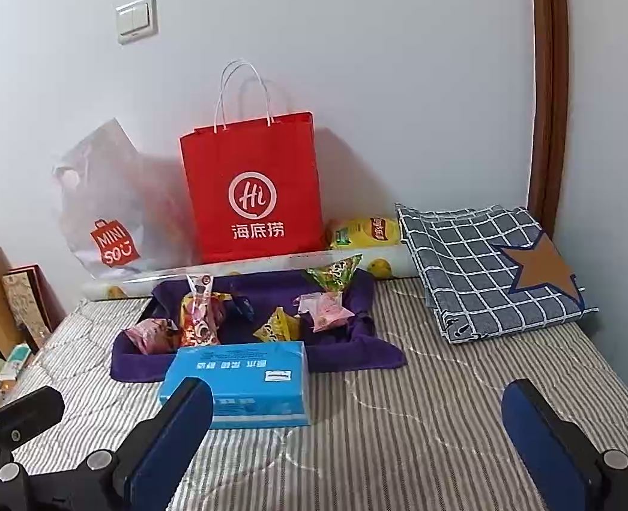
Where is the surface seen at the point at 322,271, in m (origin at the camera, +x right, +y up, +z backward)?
(0.013, -0.023, -0.545)

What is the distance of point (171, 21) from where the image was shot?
571 mm

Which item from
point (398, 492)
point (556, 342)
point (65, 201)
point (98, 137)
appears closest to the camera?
point (398, 492)

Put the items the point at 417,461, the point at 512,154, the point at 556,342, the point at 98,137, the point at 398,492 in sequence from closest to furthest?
the point at 398,492, the point at 417,461, the point at 556,342, the point at 98,137, the point at 512,154

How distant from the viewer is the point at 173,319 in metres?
0.567

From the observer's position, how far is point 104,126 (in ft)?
1.775

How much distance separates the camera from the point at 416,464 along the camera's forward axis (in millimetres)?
300

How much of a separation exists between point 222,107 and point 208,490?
0.622m

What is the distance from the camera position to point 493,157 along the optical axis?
67.8cm

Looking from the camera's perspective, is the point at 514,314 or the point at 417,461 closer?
the point at 417,461

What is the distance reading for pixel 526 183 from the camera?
697 millimetres

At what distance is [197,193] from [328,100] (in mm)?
290

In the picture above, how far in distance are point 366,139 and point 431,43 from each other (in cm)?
22.9

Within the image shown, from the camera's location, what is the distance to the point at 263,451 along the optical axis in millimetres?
335

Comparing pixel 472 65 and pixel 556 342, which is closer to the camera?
pixel 556 342

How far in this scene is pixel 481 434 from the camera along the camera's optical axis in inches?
12.45

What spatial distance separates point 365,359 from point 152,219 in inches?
17.63

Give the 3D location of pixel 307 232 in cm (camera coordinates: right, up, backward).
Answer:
(-1.1, 3.9, -64.3)

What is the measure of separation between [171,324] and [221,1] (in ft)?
1.868

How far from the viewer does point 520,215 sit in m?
0.619

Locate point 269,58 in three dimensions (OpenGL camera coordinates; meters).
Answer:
(-0.091, 0.362, -0.611)

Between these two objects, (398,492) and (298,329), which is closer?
(398,492)

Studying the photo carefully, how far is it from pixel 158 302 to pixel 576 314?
0.667 m
